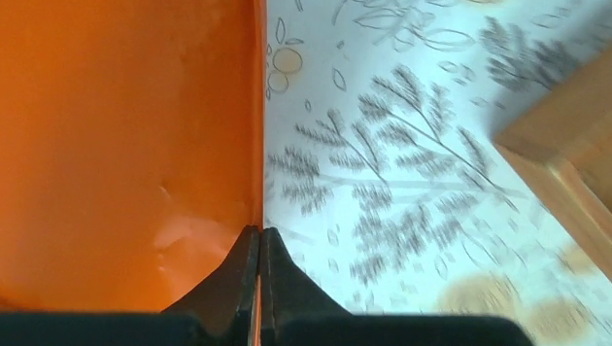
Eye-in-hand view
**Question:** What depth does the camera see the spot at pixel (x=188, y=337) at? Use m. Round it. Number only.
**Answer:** 0.03

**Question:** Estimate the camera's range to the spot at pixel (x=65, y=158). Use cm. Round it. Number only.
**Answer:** 19

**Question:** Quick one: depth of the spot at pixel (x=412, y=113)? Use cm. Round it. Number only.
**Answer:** 20

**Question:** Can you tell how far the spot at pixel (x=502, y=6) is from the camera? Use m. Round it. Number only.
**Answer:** 0.19

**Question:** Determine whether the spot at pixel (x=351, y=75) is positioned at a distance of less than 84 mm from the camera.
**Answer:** nope

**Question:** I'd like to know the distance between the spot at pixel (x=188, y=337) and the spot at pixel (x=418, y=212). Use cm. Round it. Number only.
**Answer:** 19

